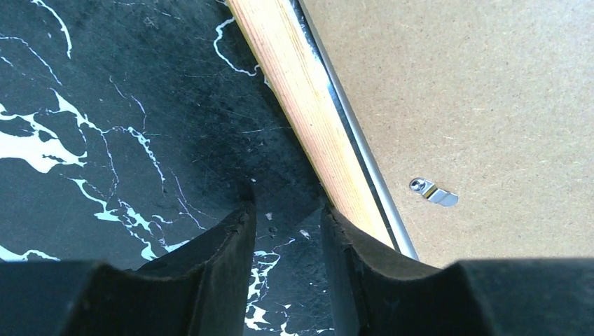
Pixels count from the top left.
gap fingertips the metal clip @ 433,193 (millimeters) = 83
